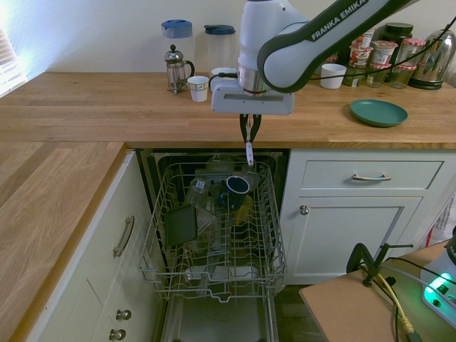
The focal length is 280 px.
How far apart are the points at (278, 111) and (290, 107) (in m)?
0.03
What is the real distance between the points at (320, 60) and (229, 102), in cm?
26.7
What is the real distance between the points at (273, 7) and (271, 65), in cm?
12.6
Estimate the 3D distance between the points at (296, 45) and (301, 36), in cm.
1.5
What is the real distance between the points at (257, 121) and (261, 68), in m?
0.23
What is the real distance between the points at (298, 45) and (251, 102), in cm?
23.6
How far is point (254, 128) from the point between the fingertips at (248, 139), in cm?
4.7
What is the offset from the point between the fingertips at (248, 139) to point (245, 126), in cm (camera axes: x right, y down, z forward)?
-1.1, -2.9, -4.3
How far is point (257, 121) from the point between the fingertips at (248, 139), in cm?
7.0
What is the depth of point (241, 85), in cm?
65.4
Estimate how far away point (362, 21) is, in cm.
41.1
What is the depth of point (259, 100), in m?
0.68
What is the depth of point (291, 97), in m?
0.67
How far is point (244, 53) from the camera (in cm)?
59.5
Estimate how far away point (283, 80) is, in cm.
49.2
